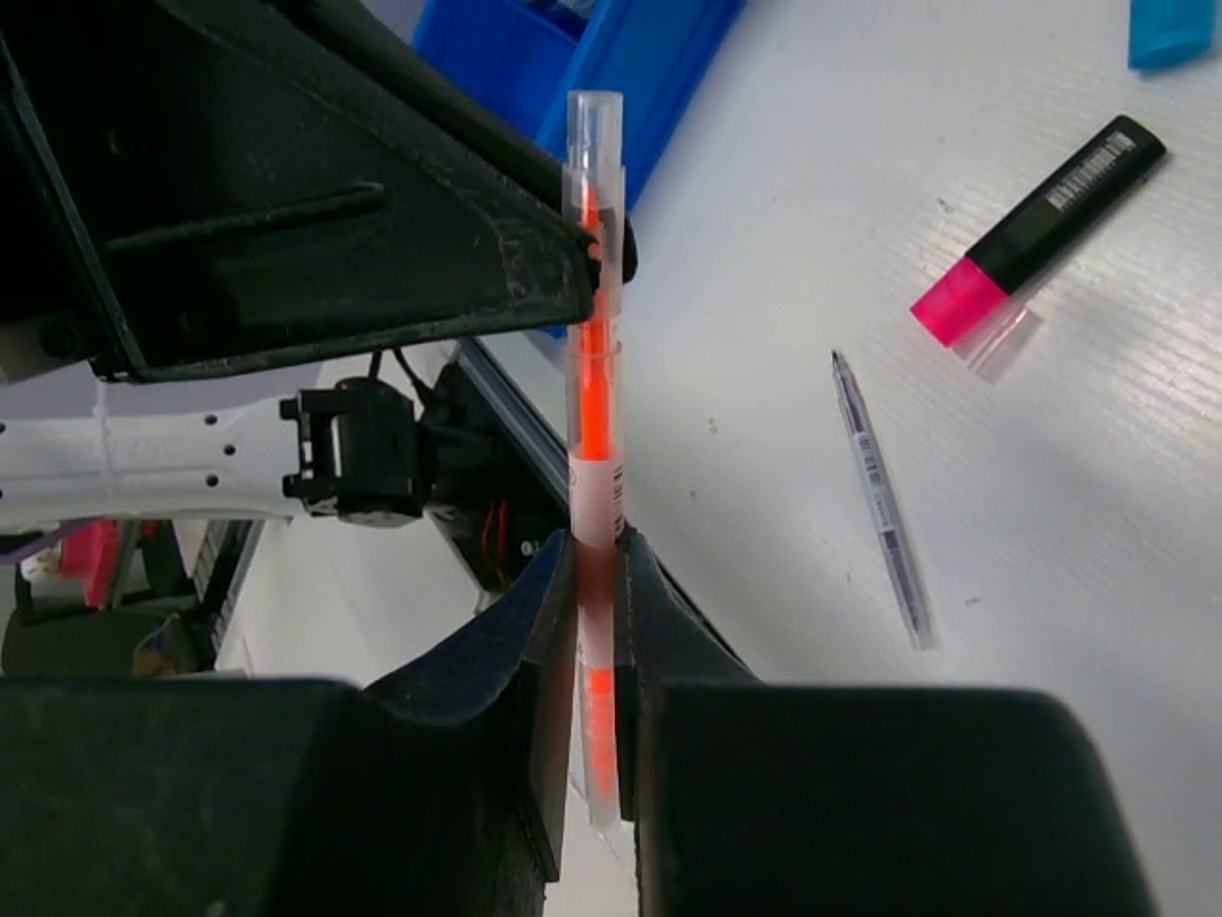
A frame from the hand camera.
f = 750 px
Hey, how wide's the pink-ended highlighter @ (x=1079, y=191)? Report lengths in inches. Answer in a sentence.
Measured across, the pink-ended highlighter @ (x=1079, y=191) comes to 1.0in.
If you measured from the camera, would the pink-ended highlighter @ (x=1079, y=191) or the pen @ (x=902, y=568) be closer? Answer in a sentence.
Looking at the pink-ended highlighter @ (x=1079, y=191) and the pen @ (x=902, y=568), the camera sits closer to the pink-ended highlighter.
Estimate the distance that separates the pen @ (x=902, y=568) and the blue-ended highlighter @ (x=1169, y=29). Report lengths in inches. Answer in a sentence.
The direct distance between the pen @ (x=902, y=568) and the blue-ended highlighter @ (x=1169, y=29) works out to 9.0in.
